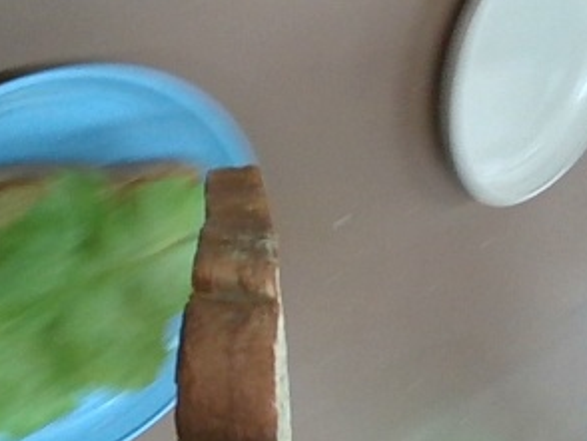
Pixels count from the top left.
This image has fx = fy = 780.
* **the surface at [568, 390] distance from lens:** 32 inches
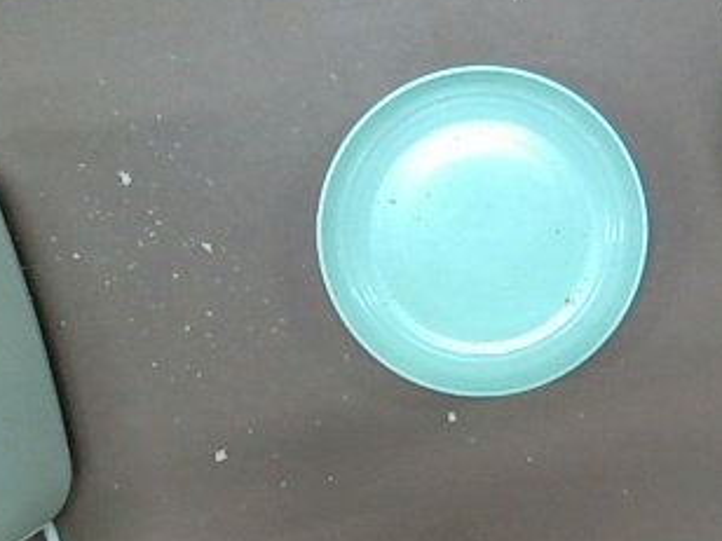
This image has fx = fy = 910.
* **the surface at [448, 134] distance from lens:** 22 inches
